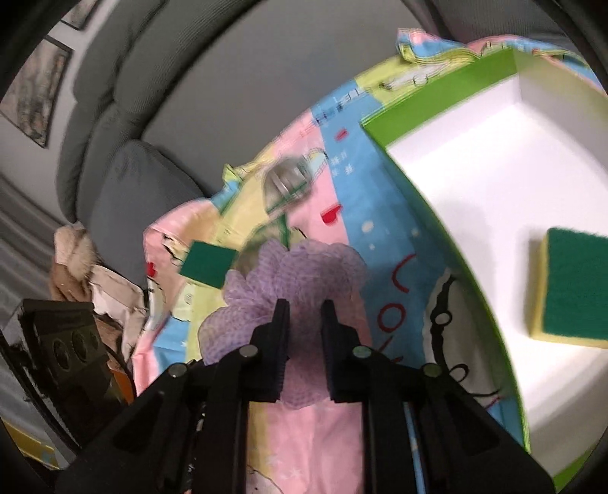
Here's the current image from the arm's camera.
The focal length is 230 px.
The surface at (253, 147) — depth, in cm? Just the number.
54.3
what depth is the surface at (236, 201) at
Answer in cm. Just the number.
50.3
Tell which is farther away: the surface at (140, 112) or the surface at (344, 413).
surface at (140, 112)
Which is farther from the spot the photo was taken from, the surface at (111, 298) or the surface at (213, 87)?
surface at (111, 298)
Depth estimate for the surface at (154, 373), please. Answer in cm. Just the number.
36.8
